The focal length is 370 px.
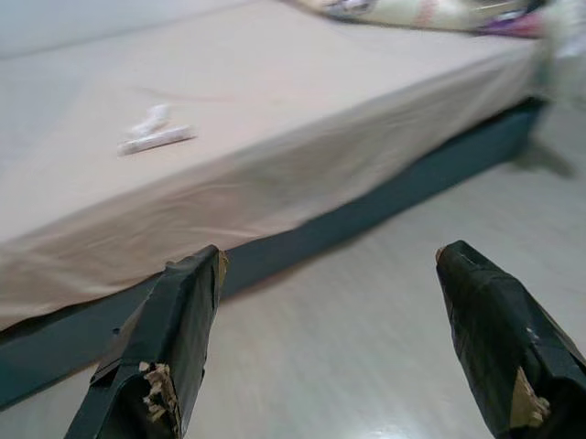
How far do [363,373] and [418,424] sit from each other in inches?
5.48

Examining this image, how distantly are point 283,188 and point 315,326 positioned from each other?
338 mm

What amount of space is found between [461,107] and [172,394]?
3.224 ft

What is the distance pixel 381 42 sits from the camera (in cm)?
97.1

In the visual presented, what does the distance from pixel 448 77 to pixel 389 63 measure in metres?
0.140

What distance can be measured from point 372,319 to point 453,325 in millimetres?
812

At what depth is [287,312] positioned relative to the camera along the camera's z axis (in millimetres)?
906

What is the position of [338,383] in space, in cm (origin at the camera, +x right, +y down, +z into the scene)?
(9.6, 35.7, 77.0)

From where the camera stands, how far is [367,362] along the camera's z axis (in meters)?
0.795

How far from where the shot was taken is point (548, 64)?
966 millimetres

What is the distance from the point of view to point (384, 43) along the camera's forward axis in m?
0.965

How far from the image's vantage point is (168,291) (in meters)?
0.076

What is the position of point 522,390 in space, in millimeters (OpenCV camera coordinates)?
(41, 32, 65)

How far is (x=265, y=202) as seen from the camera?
790 millimetres

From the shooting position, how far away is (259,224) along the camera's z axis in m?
0.808

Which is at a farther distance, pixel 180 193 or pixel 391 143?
pixel 391 143

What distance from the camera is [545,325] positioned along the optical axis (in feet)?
0.219

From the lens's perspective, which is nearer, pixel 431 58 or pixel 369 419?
pixel 369 419

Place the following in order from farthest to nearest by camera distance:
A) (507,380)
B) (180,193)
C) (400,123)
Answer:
1. (400,123)
2. (180,193)
3. (507,380)

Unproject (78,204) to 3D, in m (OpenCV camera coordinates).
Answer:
(-0.378, -0.017, 0.646)

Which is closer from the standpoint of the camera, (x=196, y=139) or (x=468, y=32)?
(x=196, y=139)

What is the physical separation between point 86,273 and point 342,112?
0.602 meters

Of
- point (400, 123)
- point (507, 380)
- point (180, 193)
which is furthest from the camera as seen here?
point (400, 123)
